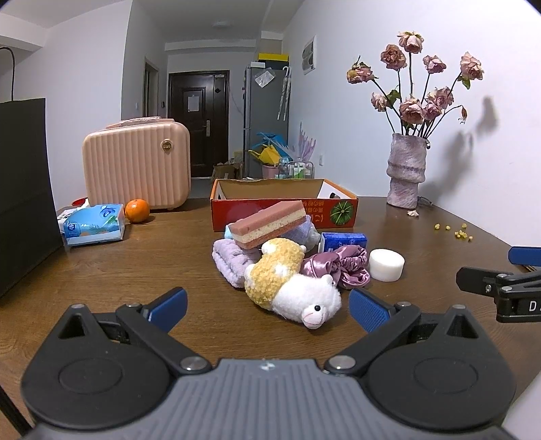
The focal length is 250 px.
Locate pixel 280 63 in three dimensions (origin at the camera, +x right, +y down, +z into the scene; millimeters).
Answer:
(130, -2041, 2877)

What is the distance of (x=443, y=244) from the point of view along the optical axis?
0.498 metres

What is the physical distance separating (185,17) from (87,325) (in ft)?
13.509

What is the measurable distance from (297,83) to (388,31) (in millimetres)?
1781

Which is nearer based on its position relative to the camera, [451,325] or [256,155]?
[451,325]

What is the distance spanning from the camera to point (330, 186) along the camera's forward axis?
70.9cm

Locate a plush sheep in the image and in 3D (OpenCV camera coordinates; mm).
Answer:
(293, 288), at (26, 77, 277)

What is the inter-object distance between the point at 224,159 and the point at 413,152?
4.491 m

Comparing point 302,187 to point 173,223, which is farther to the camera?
point 302,187

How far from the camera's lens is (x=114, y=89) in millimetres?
2144

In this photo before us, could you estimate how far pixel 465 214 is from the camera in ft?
2.264

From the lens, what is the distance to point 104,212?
466 millimetres

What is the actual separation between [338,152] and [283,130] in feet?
5.124

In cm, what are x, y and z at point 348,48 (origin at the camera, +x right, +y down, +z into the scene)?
(53.2, -117.6, 139.7)

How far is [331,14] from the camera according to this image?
1514 millimetres

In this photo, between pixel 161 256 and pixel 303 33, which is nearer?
pixel 161 256

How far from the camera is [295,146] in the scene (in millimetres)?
2858

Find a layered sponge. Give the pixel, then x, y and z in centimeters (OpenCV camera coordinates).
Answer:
[268, 223], at (-0.3, 0.5, 34.2)

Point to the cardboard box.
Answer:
[284, 203]

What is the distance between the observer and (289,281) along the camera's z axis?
0.284 meters
